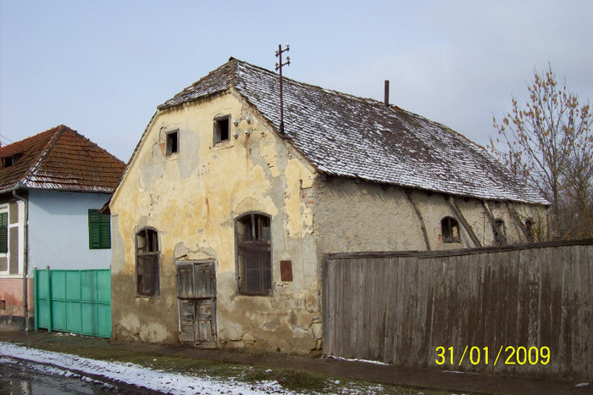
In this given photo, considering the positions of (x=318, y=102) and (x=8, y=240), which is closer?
(x=318, y=102)

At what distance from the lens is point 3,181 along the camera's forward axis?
1858 centimetres

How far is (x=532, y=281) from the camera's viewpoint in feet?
26.0

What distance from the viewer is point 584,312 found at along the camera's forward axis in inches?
292

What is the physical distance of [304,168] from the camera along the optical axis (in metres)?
10.6

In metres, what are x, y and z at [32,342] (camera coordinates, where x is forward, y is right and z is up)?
(14.37, -6.59, -3.63)

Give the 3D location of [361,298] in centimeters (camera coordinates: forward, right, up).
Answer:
(1002, 113, -176)

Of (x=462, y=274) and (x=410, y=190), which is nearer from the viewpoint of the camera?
(x=462, y=274)

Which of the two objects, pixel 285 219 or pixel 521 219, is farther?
pixel 521 219

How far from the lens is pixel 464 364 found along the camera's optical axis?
8.48 m

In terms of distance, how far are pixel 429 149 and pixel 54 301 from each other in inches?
454

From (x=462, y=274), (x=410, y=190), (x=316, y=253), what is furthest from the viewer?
(x=410, y=190)

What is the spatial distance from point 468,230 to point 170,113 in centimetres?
758

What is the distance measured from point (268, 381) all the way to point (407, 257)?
2.97 m

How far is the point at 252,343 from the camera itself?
1130 cm

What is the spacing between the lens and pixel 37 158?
18.7 meters

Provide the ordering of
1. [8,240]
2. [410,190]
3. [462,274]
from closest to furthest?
1. [462,274]
2. [410,190]
3. [8,240]

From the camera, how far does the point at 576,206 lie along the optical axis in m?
17.5

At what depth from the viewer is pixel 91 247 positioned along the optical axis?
1852 cm

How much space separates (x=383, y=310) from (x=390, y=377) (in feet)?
4.36

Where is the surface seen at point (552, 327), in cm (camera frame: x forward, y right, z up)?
(766, 341, -173)

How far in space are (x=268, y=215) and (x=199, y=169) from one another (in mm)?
2331

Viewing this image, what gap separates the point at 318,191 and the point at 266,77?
4906mm
